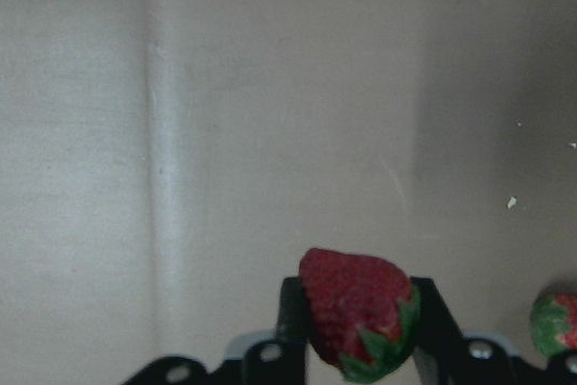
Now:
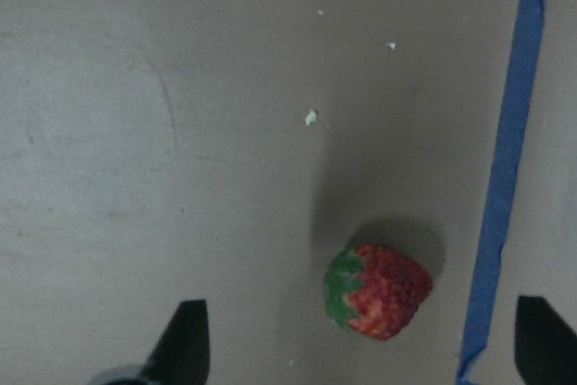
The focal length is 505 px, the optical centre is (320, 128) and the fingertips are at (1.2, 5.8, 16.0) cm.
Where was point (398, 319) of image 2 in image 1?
out of view
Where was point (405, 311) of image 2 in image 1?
out of view
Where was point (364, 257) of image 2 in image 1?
[565, 305]
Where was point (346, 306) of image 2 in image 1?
[559, 343]
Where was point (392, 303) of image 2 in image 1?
out of view
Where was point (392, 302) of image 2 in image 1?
out of view
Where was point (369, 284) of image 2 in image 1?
[576, 327]
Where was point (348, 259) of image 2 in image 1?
[552, 308]
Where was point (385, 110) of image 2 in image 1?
[568, 193]
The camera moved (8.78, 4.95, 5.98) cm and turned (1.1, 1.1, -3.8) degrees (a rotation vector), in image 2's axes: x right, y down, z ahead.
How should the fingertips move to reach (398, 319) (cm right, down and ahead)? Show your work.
Same point in image 1: out of view, so can't triangulate
Depth by eye: about 16.7 cm
Right of the camera = (x - centre x) * depth / focal length = (398 - 320) * 16.7 / 505 = 2.6 cm
Down from the camera = (y - centre y) * depth / focal length = (319 - 128) * 16.7 / 505 = 6.3 cm
Offset = (right, down, depth) - fingertips = (2.6, 6.3, 16.7) - (1.2, 5.8, 16.0) = (1.4, 0.5, 0.7) cm
Between the fingers? maybe
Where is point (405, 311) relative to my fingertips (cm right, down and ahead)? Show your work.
Same point in image 1: out of view, so can't triangulate
Depth by eye: about 16.8 cm
Right of the camera = (x - centre x) * depth / focal length = (405 - 320) * 16.8 / 505 = 2.8 cm
Down from the camera = (y - centre y) * depth / focal length = (311 - 128) * 16.8 / 505 = 6.1 cm
Offset = (right, down, depth) - fingertips = (2.8, 6.1, 16.8) - (1.2, 5.8, 16.0) = (1.6, 0.3, 0.8) cm
Between the fingers? maybe
